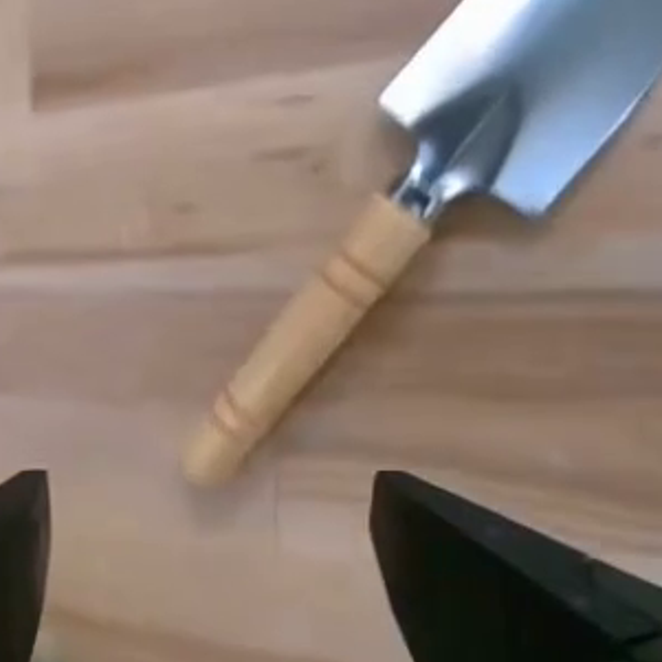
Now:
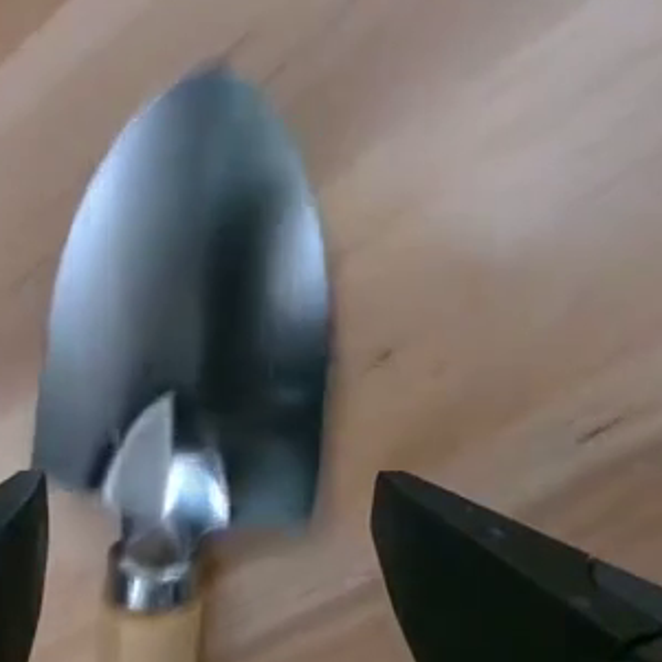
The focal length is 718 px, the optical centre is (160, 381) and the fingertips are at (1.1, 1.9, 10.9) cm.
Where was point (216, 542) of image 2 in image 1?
[465, 204]
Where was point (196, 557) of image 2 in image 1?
[444, 209]
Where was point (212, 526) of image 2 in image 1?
[470, 188]
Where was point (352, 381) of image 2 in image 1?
[627, 147]
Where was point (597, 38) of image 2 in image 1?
out of view
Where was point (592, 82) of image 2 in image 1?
out of view
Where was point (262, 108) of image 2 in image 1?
out of view
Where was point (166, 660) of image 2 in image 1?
[392, 248]
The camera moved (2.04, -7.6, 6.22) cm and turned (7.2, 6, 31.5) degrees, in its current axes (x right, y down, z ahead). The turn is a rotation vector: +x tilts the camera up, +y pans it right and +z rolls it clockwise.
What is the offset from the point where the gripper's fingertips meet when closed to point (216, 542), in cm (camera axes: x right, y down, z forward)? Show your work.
Match in image 1: (465, 204)
Lens distortion: small
Corrected for the turn = (465, 204) rotated by (-7.2, -6, -31.5) degrees = (271, 193)
Disparity in y = 193 − 542 = -349 px
Pixels from centre = 193 − 381 = -188 px
Depth = (focal length × move down − pixels from centre × move ahead) / disparity = (718 × (-7.6) − (-188) × 6.22) / (-349) = (-5456.8 − (-1169.36)) / (-349) = -4287.44 / (-349) = 12.3 cm
Right of the camera = (x − centre x) × depth / focal length = (216 − 160) × 12.3 / 718 = 1.0 cm
Down from the camera = (y − centre y) × depth / focal length = (542 − 381) × 12.3 / 718 = 2.8 cm
Offset = (right, down, depth) − fingertips = (1.0, 2.8, 12.3) − (1.1, 1.9, 10.9) = (-0.1, 0.9, 1.4) cm
If I closed now, would that point be between the fingertips? maybe
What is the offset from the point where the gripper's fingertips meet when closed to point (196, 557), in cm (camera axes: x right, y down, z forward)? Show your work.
Match in image 1: (444, 209)
Lens distortion: small
Corrected for the turn = (444, 209) rotated by (-7.2, -6, -31.5) degrees = (257, 206)
Disparity in y = 206 − 557 = -351 px
Pixels from centre = 206 − 381 = -175 px
Depth = (focal length × move down − pixels from centre × move ahead) / disparity = (718 × (-7.6) − (-175) × 6.22) / (-351) = (-5456.8 − (-1088.5)) / (-351) = -4368.3 / (-351) = 12.4 cm
Right of the camera = (x − centre x) × depth / focal length = (196 − 160) × 12.4 / 718 = 0.6 cm
Down from the camera = (y − centre y) × depth / focal length = (557 − 381) × 12.4 / 718 = 3.0 cm
Offset = (right, down, depth) − fingertips = (0.6, 3.0, 12.4) − (1.1, 1.9, 10.9) = (-0.5, 1.1, 1.5) cm
If I closed now, would that point be between the fingertips? maybe
